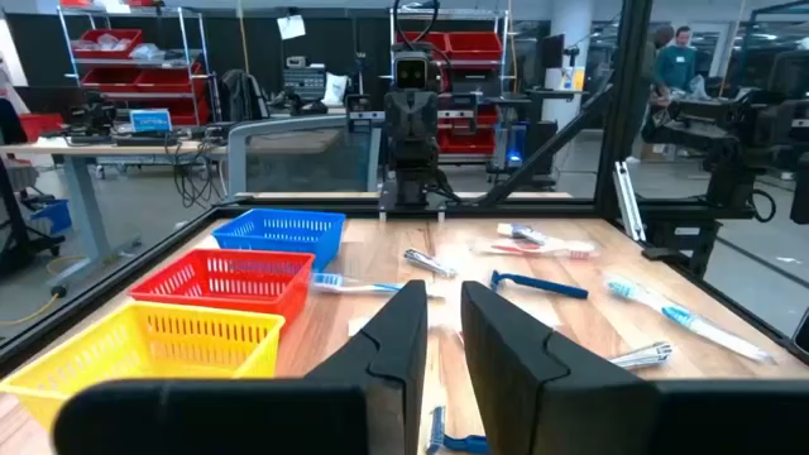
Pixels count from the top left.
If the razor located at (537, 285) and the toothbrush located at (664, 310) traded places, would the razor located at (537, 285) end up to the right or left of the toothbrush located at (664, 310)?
right
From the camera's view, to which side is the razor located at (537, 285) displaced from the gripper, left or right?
right
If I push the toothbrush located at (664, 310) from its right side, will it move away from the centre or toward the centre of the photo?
toward the centre
